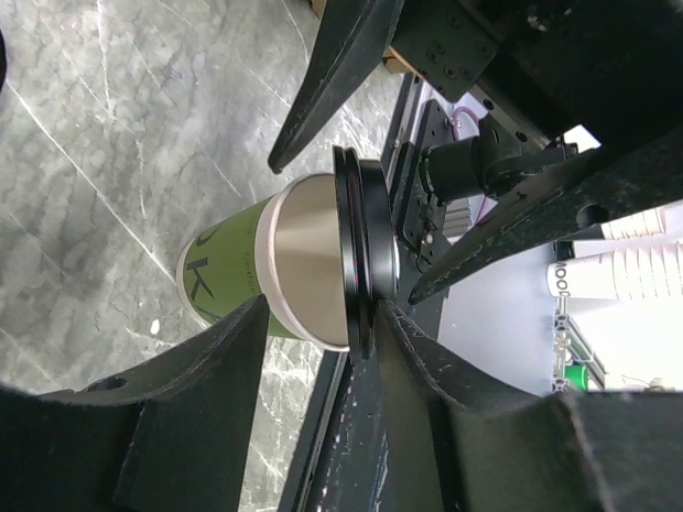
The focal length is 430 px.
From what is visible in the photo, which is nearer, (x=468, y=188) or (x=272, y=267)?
(x=272, y=267)

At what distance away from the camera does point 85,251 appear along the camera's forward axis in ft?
0.73

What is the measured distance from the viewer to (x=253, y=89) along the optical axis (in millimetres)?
323

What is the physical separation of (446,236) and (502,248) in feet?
1.21

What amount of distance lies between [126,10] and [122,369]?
21.1cm

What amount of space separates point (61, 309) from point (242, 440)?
151mm

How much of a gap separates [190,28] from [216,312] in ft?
0.64

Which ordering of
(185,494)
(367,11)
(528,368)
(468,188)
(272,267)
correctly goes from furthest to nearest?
(528,368) > (468,188) > (272,267) > (367,11) > (185,494)

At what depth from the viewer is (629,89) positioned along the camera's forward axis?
123mm

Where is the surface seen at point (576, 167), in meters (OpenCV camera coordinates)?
(0.076, -0.028, 0.138)

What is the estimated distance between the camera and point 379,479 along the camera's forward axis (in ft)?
1.20

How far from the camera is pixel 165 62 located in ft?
0.89

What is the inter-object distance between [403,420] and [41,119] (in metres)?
0.23

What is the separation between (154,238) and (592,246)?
2.566ft

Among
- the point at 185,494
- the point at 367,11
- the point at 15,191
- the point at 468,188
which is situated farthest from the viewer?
the point at 468,188

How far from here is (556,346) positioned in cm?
78.4

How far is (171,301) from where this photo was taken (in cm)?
25.5

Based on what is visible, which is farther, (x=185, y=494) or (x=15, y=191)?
(x=15, y=191)

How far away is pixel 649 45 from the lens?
0.360 feet

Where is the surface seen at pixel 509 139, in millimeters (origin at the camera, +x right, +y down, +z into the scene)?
(153, -106, 392)

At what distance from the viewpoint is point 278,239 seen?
0.573 ft

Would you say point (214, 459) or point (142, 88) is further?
point (142, 88)

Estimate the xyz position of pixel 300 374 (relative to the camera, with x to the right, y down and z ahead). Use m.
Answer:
(-0.031, 0.089, 0.322)
